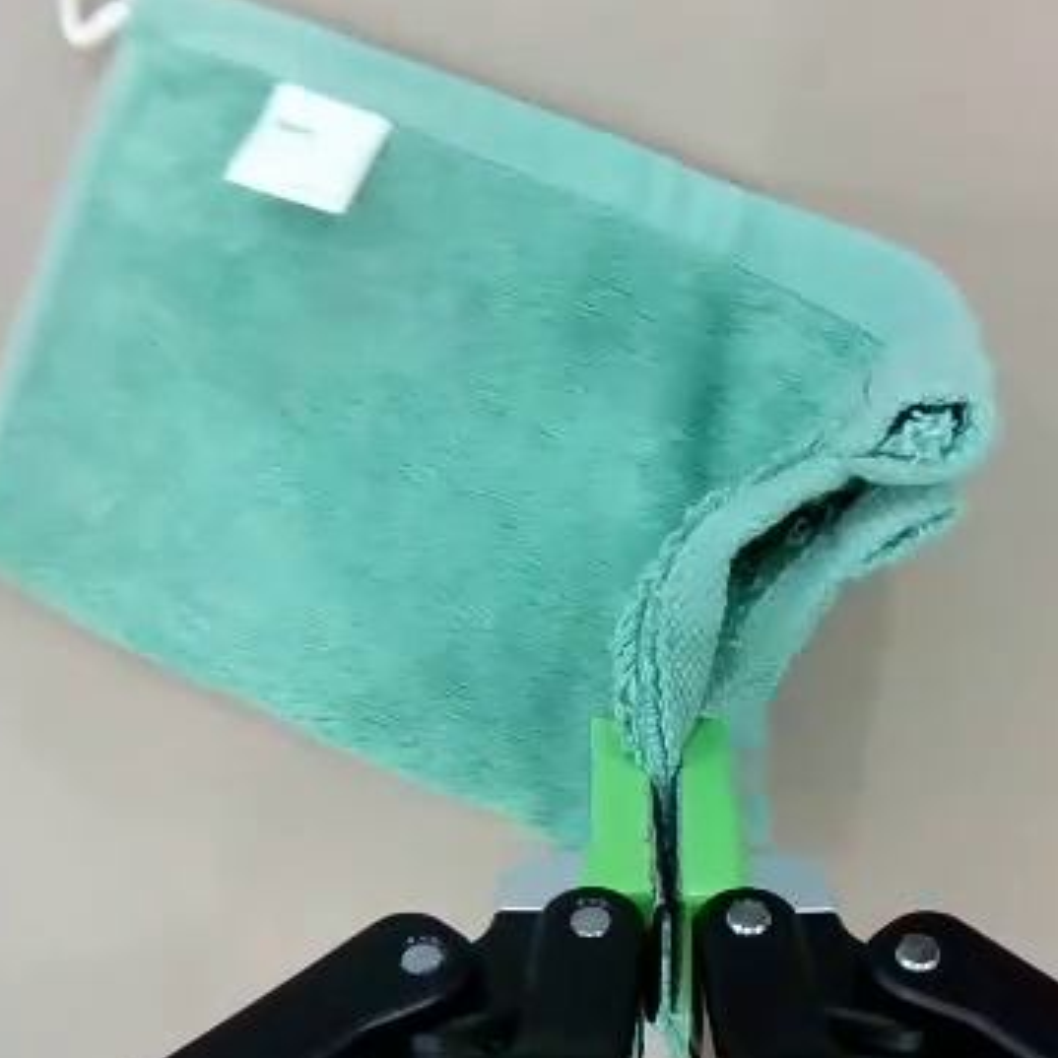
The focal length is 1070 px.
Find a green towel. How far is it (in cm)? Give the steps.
Position in the image: (403, 450)
Endpoints: (349, 748), (589, 128)
Size in pixels = √((589 - 349)² + (748 - 128)²) = 665 px
Actual size ≈ 17.9 cm
Depth = focal length × actual size / size in pixels = 1070 × 17.9 / 665 = 28.8 cm
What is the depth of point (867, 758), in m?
0.284
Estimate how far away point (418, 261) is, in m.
0.267
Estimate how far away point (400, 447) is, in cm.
27.3
